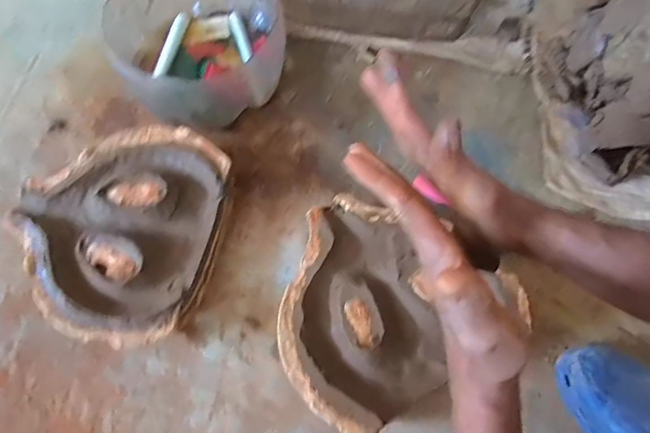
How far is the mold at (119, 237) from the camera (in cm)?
57.0
